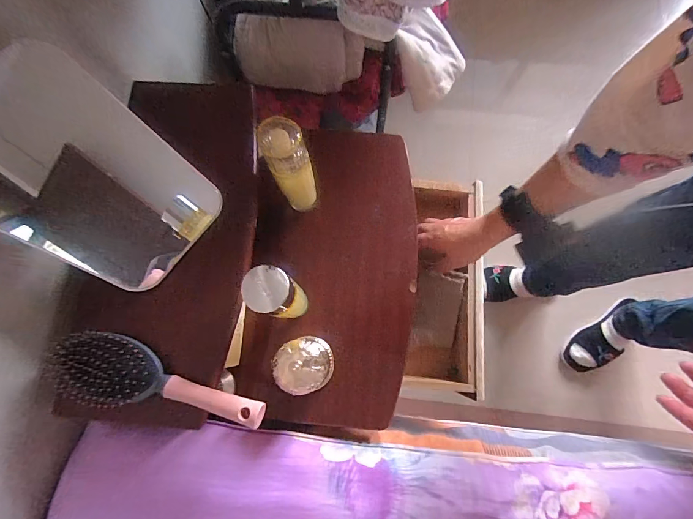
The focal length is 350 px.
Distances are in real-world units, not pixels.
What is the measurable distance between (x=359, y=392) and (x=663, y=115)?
16.64 inches

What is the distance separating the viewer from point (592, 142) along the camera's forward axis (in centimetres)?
35.3

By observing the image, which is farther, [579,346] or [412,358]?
[579,346]

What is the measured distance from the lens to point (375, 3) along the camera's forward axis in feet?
1.605

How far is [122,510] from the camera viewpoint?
384 millimetres

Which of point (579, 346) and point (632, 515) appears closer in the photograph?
point (632, 515)

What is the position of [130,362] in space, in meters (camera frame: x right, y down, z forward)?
(-0.214, 0.102, 0.346)

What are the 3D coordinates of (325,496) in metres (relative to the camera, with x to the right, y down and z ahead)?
(-0.023, 0.265, 0.390)

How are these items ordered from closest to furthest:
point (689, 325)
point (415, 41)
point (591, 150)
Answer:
1. point (591, 150)
2. point (415, 41)
3. point (689, 325)

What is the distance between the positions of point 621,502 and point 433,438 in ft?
0.726

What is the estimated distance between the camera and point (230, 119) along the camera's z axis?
19.05 inches

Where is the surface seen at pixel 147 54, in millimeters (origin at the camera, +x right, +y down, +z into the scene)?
(-406, -420, 713)

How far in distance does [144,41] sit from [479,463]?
36.66 inches

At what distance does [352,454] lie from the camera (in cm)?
42.7

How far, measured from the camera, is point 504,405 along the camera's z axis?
102.4 centimetres

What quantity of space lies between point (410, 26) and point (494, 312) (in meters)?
0.756

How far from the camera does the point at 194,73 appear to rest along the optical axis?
0.752 meters

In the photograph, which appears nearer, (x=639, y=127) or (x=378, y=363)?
(x=639, y=127)

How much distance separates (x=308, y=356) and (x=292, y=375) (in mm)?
26

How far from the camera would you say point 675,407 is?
13.74 inches

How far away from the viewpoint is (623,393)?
0.973 metres

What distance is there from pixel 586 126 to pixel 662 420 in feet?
3.291

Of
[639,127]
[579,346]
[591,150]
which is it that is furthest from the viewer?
[579,346]
